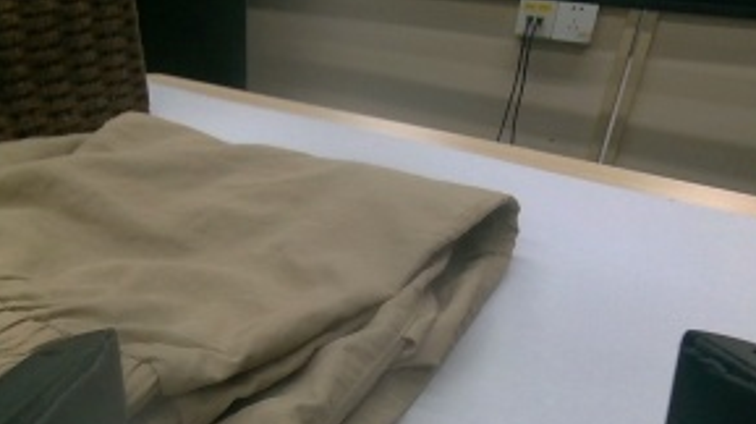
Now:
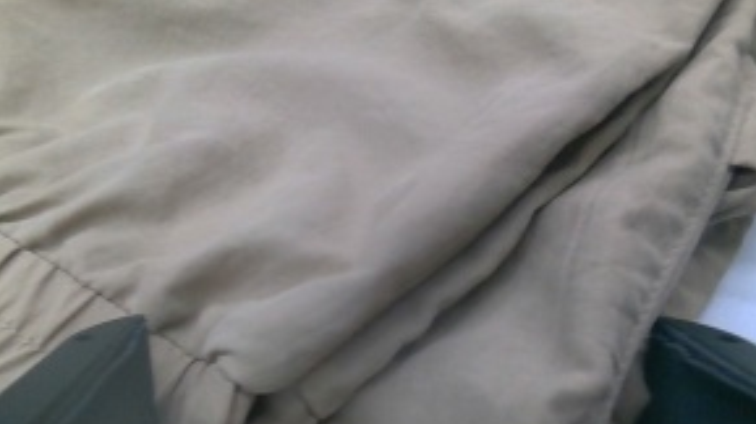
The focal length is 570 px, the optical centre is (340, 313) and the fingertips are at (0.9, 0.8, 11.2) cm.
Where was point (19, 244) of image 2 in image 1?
[27, 317]
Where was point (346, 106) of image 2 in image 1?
[230, 292]
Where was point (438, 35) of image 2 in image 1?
[289, 267]
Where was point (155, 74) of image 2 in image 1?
[122, 265]
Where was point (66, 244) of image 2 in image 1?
[55, 320]
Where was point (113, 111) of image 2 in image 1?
[92, 281]
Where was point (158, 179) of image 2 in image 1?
[115, 307]
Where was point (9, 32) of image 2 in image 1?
[34, 228]
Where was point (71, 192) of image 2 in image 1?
[62, 303]
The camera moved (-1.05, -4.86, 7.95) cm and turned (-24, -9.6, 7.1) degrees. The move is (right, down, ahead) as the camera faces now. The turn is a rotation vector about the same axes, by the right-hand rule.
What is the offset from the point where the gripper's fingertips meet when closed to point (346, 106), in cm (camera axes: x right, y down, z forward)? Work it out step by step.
Match in image 1: (230, 292)
Lens distortion: small
Without the rotation = (230, 292) rotated by (24, 9.6, -7.1) degrees = (304, 46)
Shift in y = 46 − 106 = -60 px
Pixels from centre = 46 − 313 = -267 px
Depth = (focal length × move down − pixels from centre × move ahead) / shift = (570 × (-4.86) − (-267) × 7.95) / (-60) = (-2770.2 − (-2122.65)) / (-60) = -647.55 / (-60) = 10.8 cm
Right of the camera = (x − centre x) × depth / focal length = (346 − 340) × 10.8 / 570 = 0.1 cm
Down from the camera = (y − centre y) × depth / focal length = (106 − 313) × 10.8 / 570 = -3.9 cm
From the fingertips = (right, down, depth) − fingertips = (0.1, -3.9, 10.8) − (0.9, 0.8, 11.2) = (-0.8, -4.7, -0.4) cm
Between the fingers? no
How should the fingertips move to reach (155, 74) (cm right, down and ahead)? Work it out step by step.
Match in image 1: (122, 265)
Lens distortion: small
Without the rotation = (122, 265) rotated by (24, 9.6, -7.1) degrees = (187, 35)
Shift in y = 35 − 74 = -39 px
Pixels from centre = 35 − 313 = -278 px
Depth = (focal length × move down − pixels from centre × move ahead) / shift = (570 × (-4.86) − (-278) × 7.95) / (-39) = (-2770.2 − (-2210.1)) / (-39) = -560.1 / (-39) = 14.4 cm
Right of the camera = (x − centre x) × depth / focal length = (155 − 340) × 14.4 / 570 = -4.7 cm
Down from the camera = (y − centre y) × depth / focal length = (74 − 313) × 14.4 / 570 = -6.0 cm
From the fingertips = (right, down, depth) − fingertips = (-4.7, -6.0, 14.4) − (0.9, 0.8, 11.2) = (-5.6, -6.8, 3.2) cm
Between the fingers? no
